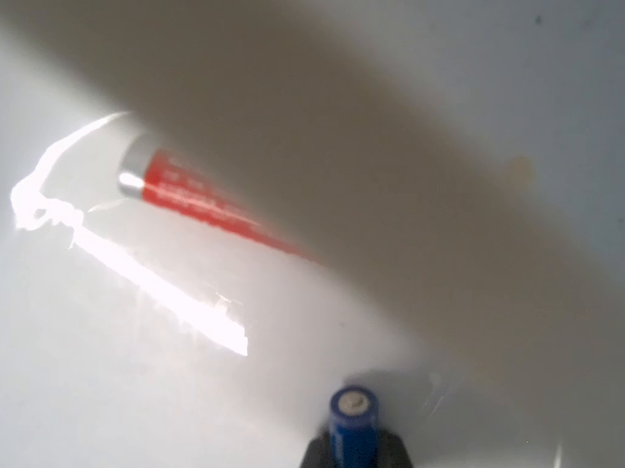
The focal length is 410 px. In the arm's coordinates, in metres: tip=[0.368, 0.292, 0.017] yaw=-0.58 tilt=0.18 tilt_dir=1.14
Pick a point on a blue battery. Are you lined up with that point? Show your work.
Blue battery: at (353, 420)
Where the gripper would land: (344, 449)
Error right in the picture ≈ 0.002 m
Error up in the picture ≈ 0.015 m
Picture right, in the arm's axes = (cos(yaw), sin(yaw)) = (cos(-0.58), sin(-0.58)) = (0.836, -0.548)
Picture up, in the arm's axes = (-sin(yaw), cos(yaw)) = (0.548, 0.836)
Move = error right × picture right + error up × picture up = 0.002 × (0.836, -0.548) + 0.015 × (0.548, 0.836) = (0.010, 0.011) m
New position = tip + move = (0.368, 0.292) + (0.010, 0.011) = (0.378, 0.303) m
Length of the move = √(0.010² + 0.011²) = 0.015 m
Lined up (within 0.02 m)? 0.015 < 0.02, so yes
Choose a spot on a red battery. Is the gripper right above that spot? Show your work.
Red battery: at (199, 203)
Where the gripper would land: (344, 449)
Error right in the picture ≈ -0.027 m
Error up in the picture ≈ 0.056 m
Picture right, in the arm's axes = (cos(yaw), sin(yaw)) = (cos(-0.58), sin(-0.58)) = (0.836, -0.548)
Picture up, in the arm's axes = (-sin(yaw), cos(yaw)) = (0.548, 0.836)
Move = error right × picture right + error up × picture up = -0.027 × (0.836, -0.548) + 0.056 × (0.548, 0.836) = (0.008, 0.062) m
New position = tip + move = (0.368, 0.292) + (0.008, 0.062) = (0.376, 0.354) m
Length of the move = √(0.008² + 0.062²) = 0.063 m
Lined up (within 0.02 m)? 0.063 ≥ 0.02, so no
